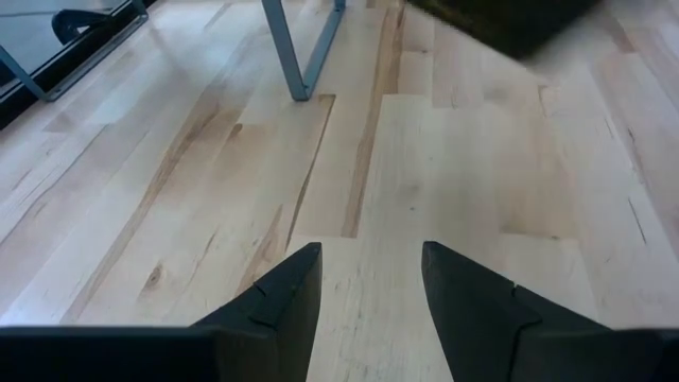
range to pixel [285, 177] = 0.266 m
camera-to-pixel [586, 161] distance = 0.238 m
estimated depth of pixel [514, 285] = 0.075 m
pixel [74, 156] depth from viewpoint = 0.321 m
lens-to-pixel [460, 272] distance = 0.082 m
Euclidean distance pixel [74, 156] to pixel [285, 177] = 0.218 m
greater camera distance (pixel [183, 116], pixel [150, 292]) = pixel [183, 116]
